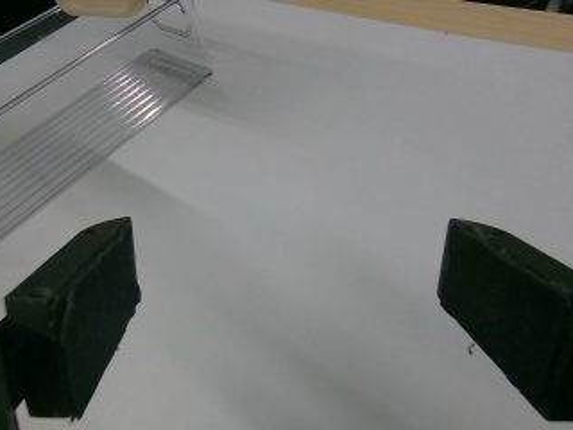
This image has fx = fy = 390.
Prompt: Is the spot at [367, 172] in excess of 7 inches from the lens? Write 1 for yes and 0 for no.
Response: 1

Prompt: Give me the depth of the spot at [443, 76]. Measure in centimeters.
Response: 29.9 centimeters

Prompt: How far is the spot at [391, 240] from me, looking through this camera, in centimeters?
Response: 21.8 centimeters

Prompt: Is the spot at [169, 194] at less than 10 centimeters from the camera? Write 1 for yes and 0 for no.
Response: 0

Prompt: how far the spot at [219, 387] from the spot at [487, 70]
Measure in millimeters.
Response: 283 millimeters

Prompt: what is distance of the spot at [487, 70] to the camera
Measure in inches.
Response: 11.7 inches

